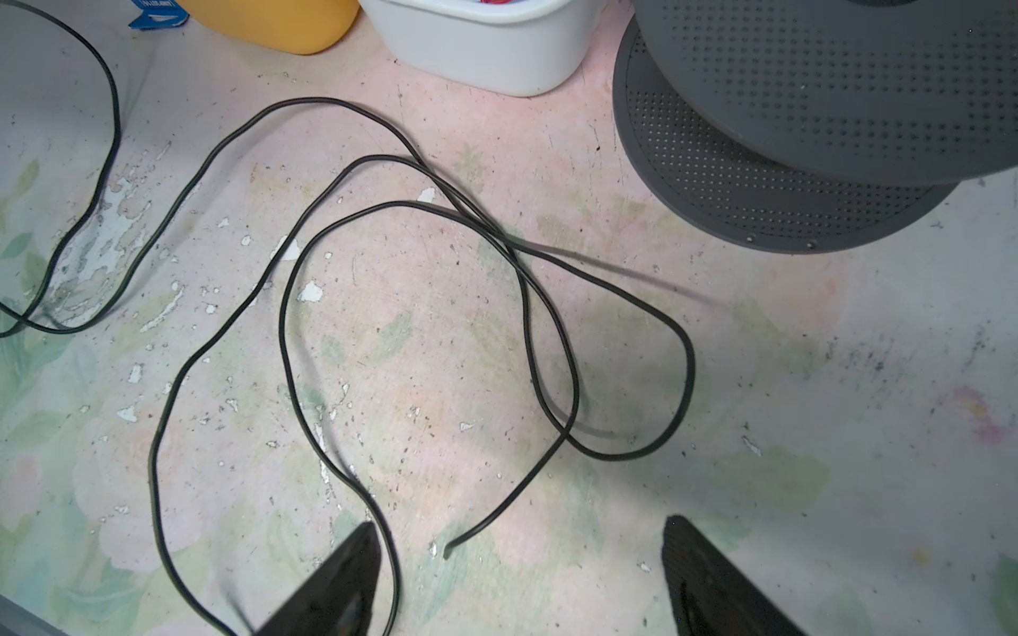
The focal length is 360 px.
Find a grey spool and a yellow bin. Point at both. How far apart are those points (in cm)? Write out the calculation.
Grey spool: pixel (769, 206), depth ~ 19.8 cm
Yellow bin: pixel (302, 27), depth ~ 23.5 cm
Difference across the image ~ 30.5 cm
Depth difference = 23.5 - 19.8 = 3.7 cm
Distance = sqrt(difference across the image**2 + depth difference**2) = sqrt(30.5**2 + 3.7**2) = 30.7 cm
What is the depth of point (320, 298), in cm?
22.8
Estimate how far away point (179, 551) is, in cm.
21.4
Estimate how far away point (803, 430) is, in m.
0.181
